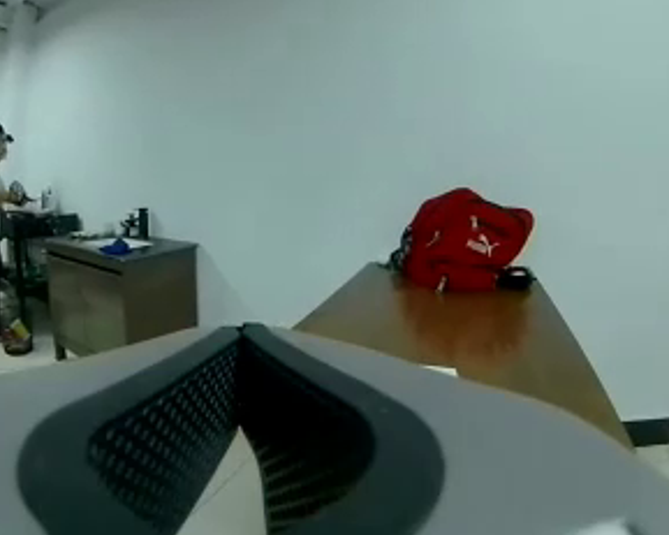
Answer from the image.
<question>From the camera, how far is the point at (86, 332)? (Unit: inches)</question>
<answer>59.9</answer>
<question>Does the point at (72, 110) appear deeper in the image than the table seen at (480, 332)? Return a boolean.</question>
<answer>True</answer>
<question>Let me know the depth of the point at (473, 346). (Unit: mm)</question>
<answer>727</answer>
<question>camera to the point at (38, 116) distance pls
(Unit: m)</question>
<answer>2.085</answer>
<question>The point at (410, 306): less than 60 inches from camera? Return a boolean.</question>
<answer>True</answer>
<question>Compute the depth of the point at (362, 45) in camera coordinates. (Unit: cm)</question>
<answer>121.9</answer>
